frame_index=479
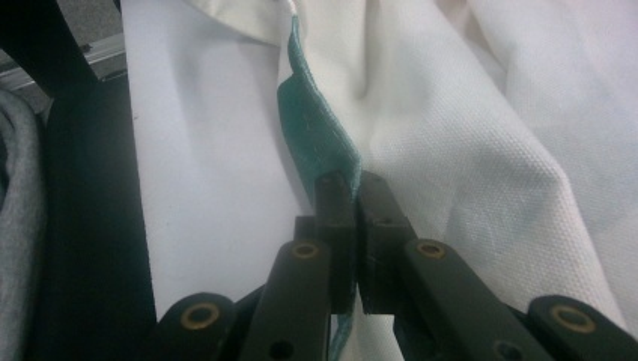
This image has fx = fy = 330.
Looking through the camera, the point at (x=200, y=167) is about 15 centimeters away.
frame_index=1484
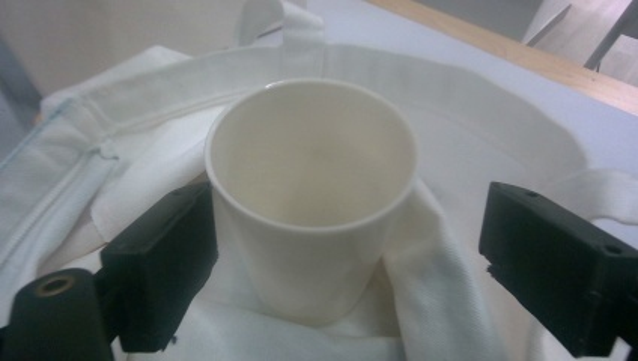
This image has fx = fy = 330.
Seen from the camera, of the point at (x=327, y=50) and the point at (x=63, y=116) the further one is the point at (x=327, y=50).
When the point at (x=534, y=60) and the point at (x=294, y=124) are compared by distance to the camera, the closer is the point at (x=294, y=124).
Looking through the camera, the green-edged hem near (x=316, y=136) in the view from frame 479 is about 12 centimeters away.
